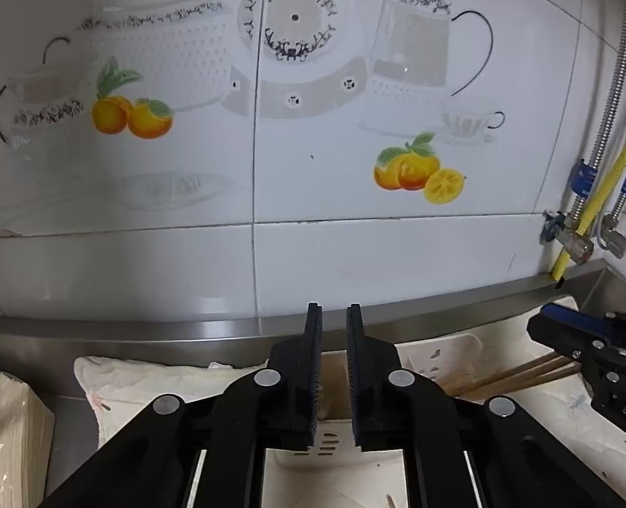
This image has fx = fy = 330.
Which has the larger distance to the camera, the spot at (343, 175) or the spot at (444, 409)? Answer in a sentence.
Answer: I'd go with the spot at (343, 175).
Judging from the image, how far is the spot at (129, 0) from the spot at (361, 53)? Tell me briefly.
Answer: ~17.3 centimeters
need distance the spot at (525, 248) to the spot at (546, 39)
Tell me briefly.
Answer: Around 27.0 centimeters, point to point.
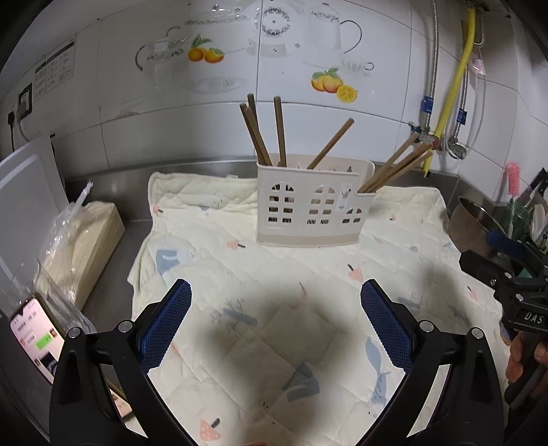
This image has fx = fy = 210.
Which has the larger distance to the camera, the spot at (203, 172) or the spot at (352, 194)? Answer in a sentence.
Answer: I'd go with the spot at (203, 172).
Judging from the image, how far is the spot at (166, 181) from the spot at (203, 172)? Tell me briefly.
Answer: ~7.2 centimeters
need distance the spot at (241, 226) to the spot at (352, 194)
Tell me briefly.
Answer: Around 20.4 centimeters, point to point.
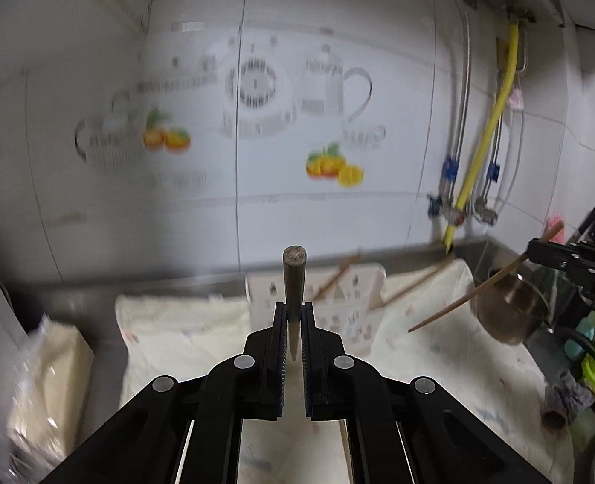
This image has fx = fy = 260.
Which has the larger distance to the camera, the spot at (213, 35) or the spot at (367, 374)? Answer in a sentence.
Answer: I'd go with the spot at (213, 35).
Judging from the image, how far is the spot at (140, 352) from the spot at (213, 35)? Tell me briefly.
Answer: ~46.5 centimeters
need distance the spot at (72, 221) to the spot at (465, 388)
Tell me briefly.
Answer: Around 67.0 centimeters, point to point.
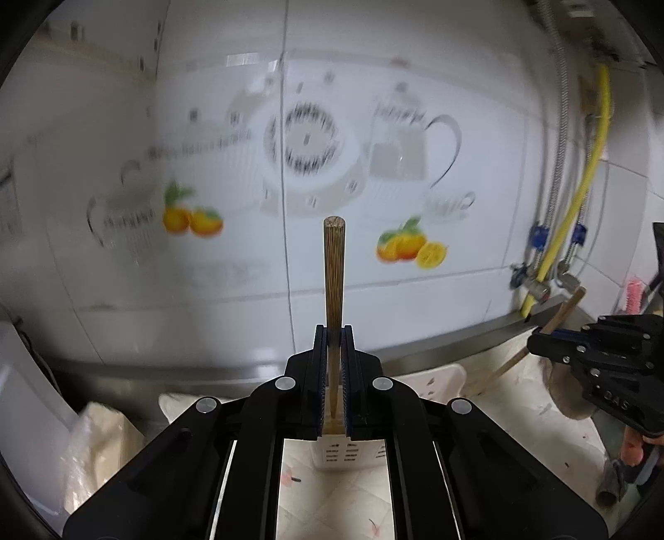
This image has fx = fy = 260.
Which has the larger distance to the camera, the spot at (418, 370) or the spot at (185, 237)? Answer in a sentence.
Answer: I'd go with the spot at (418, 370).
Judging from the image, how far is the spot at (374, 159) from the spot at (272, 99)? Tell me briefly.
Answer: ~11.4 centimeters
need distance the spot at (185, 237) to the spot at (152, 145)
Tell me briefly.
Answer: Around 10.1 centimeters, point to point.
